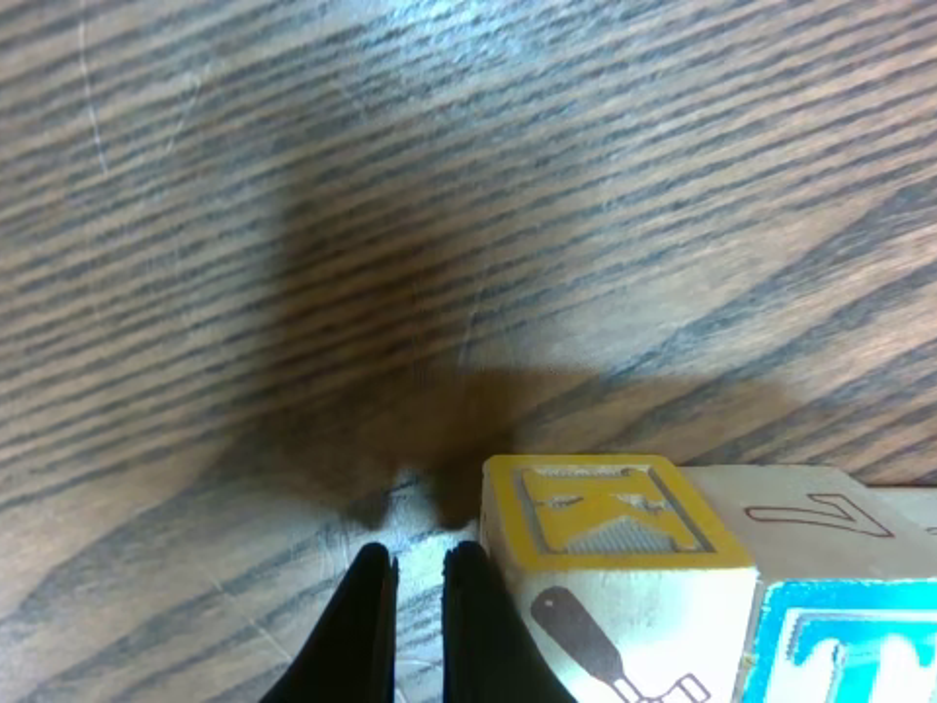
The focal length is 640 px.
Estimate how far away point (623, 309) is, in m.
0.10
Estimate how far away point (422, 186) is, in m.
0.09
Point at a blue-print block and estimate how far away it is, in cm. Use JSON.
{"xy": [855, 637], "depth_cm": 8.1}
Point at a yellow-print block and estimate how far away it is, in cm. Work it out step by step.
Location: (600, 510)
Edge pixels: (496, 512), (713, 512)
Size in pixels = 713 − 496 = 217 px
Real size ≈ 3.0 cm
Distance from the camera = focal length × real size ÷ size in pixels = 640 × 3.0 ÷ 217 = 8.8 cm
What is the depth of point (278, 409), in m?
0.10
